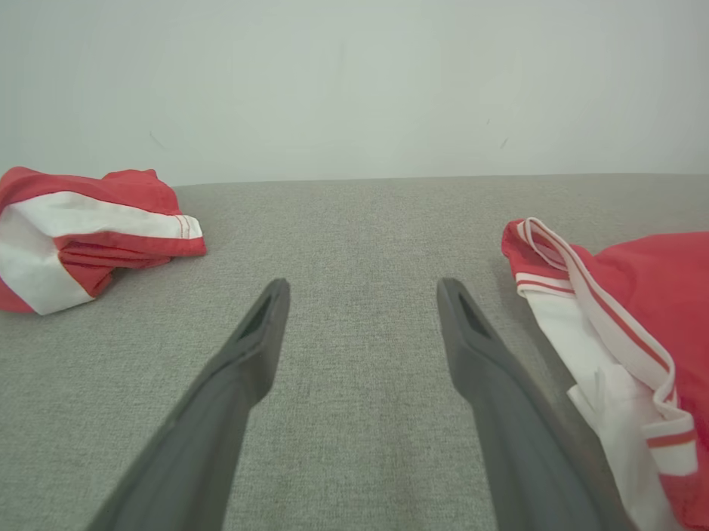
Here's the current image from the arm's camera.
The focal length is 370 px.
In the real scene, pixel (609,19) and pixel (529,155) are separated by 0.217 meters, point to point.
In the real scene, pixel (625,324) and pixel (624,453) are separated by 0.064 meters, point to point.
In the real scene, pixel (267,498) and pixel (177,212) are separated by 0.260 meters, point to point.
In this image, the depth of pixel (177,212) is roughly 0.332 meters.
